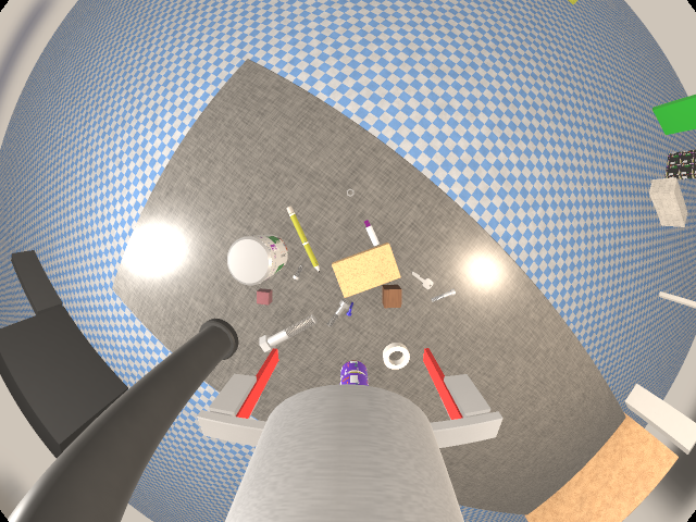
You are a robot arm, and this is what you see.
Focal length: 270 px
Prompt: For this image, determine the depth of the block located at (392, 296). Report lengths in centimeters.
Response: 45.4 cm

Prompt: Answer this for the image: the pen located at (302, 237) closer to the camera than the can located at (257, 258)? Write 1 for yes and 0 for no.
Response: 0

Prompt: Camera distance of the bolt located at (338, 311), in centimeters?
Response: 48.2 cm

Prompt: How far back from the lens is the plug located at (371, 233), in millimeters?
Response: 465 mm

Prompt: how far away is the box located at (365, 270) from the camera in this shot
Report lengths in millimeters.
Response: 458 mm

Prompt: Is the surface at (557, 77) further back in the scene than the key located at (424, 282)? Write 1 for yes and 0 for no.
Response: 1

